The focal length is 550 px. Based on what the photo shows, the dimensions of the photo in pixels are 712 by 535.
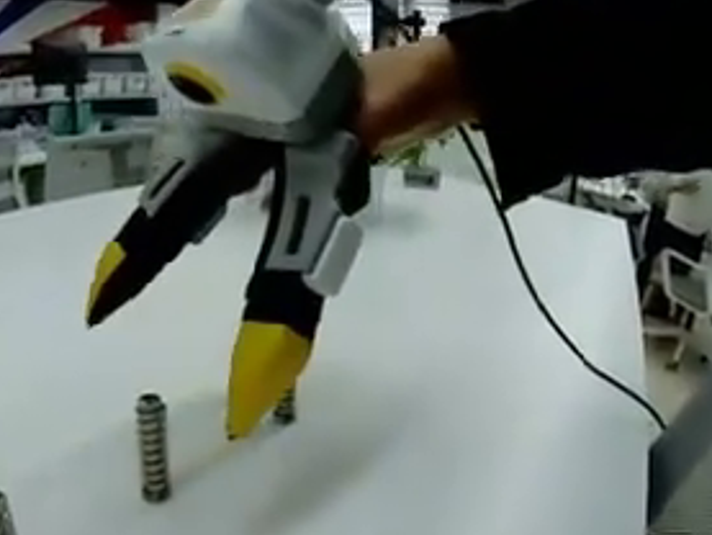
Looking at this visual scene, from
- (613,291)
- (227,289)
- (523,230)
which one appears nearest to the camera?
(227,289)

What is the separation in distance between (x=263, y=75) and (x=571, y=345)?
1.369 ft

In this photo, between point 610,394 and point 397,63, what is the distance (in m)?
0.337

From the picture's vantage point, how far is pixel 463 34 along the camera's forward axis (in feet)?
0.856

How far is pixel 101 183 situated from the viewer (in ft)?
7.589

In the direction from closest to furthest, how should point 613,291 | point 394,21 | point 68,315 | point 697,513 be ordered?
1. point 697,513
2. point 68,315
3. point 613,291
4. point 394,21

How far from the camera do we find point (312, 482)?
28.0 cm

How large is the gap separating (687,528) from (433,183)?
1.477m

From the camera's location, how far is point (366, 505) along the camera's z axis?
267 millimetres

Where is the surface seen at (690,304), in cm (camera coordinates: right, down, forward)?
(189.0, 9.0, 264.6)

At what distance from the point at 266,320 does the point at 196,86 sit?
0.334 ft

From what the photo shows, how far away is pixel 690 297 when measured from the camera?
2.671m

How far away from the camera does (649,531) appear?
0.925 ft

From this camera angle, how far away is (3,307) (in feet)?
1.593

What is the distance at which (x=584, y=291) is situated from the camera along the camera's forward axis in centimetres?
75.0

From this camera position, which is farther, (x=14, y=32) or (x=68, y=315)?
(x=14, y=32)

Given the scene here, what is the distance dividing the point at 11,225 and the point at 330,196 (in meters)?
0.929

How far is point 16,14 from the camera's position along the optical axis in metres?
4.587

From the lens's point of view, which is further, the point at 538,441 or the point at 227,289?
the point at 227,289

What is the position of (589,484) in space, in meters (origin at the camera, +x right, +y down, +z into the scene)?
(0.156, 0.127, 0.306)

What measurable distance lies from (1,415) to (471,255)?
71.7cm

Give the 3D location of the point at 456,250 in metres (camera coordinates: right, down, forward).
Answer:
(0.165, -0.031, 0.888)

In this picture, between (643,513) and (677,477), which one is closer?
(643,513)
